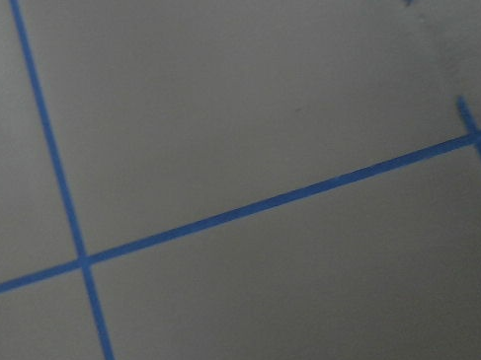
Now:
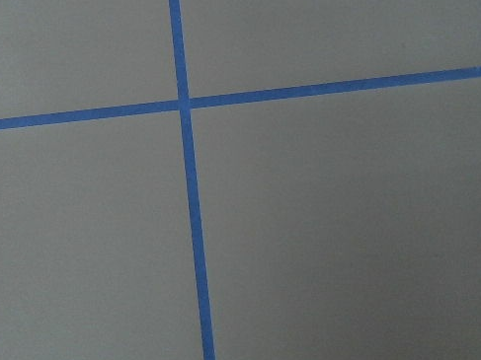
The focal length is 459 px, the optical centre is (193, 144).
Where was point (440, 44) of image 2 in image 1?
[300, 162]
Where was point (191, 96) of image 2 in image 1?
[88, 253]
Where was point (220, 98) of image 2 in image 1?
[114, 250]
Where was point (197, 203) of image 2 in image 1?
[109, 354]
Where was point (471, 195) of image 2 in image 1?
[358, 301]
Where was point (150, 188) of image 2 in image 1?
[66, 347]
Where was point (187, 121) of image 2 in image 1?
[88, 277]
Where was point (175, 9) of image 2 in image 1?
[63, 177]
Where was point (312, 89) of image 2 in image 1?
[193, 226]
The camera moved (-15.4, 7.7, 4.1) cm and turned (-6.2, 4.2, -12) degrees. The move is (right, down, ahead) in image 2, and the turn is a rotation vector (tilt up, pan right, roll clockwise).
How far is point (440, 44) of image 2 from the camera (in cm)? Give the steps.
In image 1: (300, 162)
Lens distortion: small
Corrected for the turn = (300, 162) rotated by (6.2, -4.2, 12) degrees = (264, 131)
Shift in x = 264 - 440 = -176 px
Pixels from centre = 264 - 193 = 71 px
Depth = (focal length · move right - pixels from centre · move ahead) / shift = (459 · (-15.4) - 71 · 4.1) / (-176) = (-7068.6 - 291.1) / (-176) = -7359.7 / (-176) = 41.8 cm
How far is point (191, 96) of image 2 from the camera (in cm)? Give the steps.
In image 1: (88, 253)
Lens distortion: small
Corrected for the turn = (88, 253) rotated by (6.2, -4.2, 12) degrees = (39, 176)
Shift in x = 39 - 191 = -152 px
Pixels from centre = 39 - 193 = -154 px
Depth = (focal length · move right - pixels from centre · move ahead) / shift = (459 · (-15.4) - (-154) · 4.1) / (-152) = (-7068.6 - (-631.4)) / (-152) = -6437.2 / (-152) = 42.4 cm
